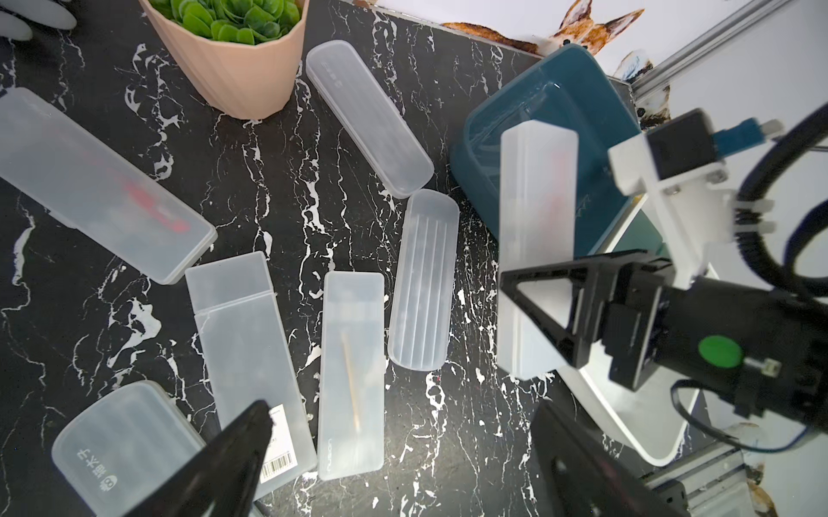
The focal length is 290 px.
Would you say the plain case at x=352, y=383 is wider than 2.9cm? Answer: Yes.
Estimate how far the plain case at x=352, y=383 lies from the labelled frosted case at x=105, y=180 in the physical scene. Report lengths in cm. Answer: 29.5cm.
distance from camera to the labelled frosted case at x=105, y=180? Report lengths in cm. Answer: 26.5cm.
